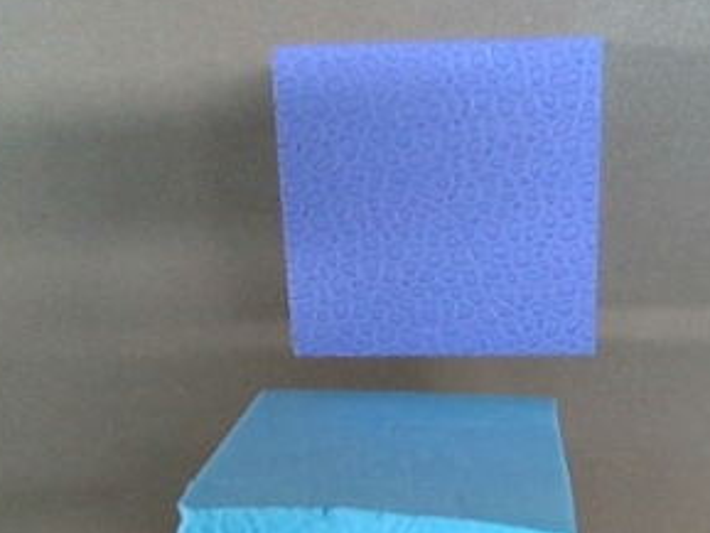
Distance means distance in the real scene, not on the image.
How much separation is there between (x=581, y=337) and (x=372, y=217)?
0.046m

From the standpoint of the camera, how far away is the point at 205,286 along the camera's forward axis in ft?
0.848

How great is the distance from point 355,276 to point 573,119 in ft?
0.166

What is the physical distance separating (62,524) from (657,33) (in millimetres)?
213

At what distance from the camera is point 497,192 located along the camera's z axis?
17.7 cm

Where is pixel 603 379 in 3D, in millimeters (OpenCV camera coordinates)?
(66, 30, 248)

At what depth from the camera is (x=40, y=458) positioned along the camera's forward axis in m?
0.278

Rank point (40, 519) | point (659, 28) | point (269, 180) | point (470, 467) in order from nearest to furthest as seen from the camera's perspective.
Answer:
point (470, 467) → point (659, 28) → point (269, 180) → point (40, 519)

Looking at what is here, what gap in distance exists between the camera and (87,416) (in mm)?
273

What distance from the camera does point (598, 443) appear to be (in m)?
0.252

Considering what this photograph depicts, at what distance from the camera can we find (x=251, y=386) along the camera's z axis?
0.263 m

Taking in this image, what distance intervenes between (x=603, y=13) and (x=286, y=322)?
111mm

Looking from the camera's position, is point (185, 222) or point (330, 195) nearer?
point (330, 195)

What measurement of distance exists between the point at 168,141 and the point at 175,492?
0.327ft

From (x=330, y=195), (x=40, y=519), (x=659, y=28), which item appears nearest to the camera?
(x=330, y=195)

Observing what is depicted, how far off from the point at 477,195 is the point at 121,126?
0.368 feet

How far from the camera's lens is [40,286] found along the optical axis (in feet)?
0.872

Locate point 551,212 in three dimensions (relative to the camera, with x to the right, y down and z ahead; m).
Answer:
(0.037, -0.010, 0.176)

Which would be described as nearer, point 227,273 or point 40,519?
point 227,273

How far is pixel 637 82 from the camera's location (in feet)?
0.754

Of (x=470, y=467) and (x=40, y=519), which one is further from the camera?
(x=40, y=519)

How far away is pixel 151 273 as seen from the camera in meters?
0.260

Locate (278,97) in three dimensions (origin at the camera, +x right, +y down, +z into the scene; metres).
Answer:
(-0.014, -0.031, 0.181)
